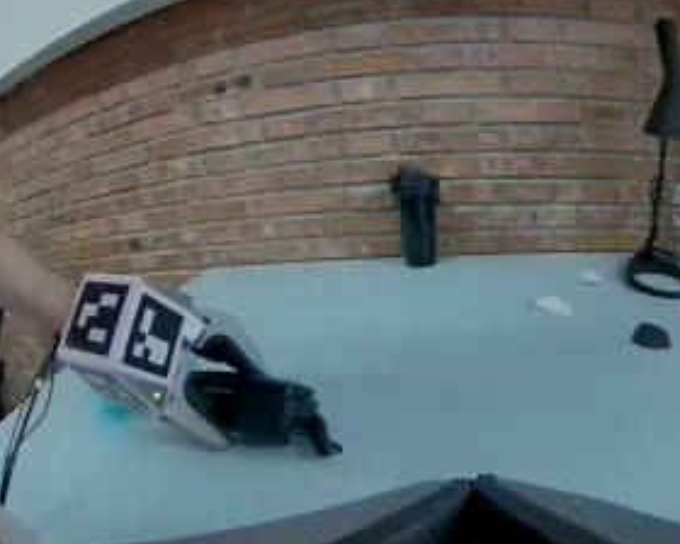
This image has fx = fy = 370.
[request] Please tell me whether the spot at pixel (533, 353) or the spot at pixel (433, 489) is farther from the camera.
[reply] The spot at pixel (533, 353).
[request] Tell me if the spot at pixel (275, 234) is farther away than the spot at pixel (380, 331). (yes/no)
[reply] Yes.
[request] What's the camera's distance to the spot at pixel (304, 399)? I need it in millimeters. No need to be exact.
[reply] 363 mm.
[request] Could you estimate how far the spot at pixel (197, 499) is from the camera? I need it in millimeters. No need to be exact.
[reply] 323 mm.
